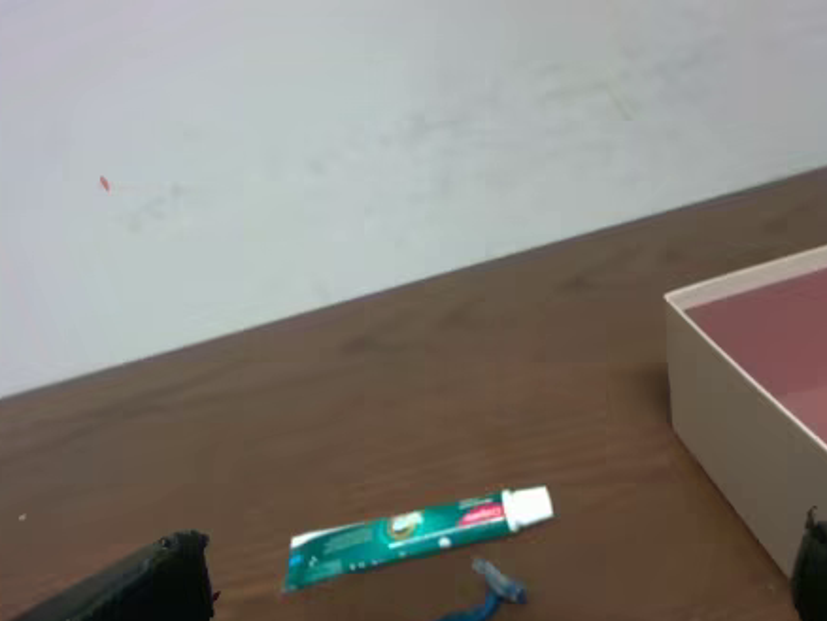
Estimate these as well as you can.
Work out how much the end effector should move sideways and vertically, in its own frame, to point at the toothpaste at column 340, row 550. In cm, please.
left 7.8 cm, then down 16.9 cm
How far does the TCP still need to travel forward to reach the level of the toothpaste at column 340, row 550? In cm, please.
17.0 cm
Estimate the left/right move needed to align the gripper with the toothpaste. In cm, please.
left 7.8 cm
